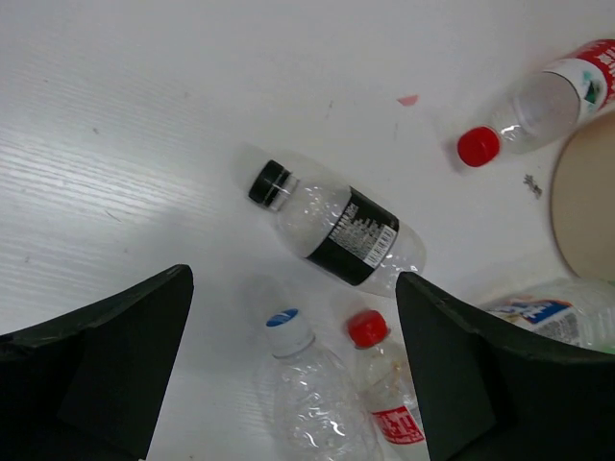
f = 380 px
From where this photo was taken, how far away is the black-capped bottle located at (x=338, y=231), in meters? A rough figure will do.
0.25

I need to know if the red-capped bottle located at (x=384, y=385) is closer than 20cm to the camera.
no

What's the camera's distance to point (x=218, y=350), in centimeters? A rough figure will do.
28

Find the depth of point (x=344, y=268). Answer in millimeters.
259

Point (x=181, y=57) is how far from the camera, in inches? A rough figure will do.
10

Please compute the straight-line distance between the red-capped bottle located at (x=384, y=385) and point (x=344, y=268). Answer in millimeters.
106

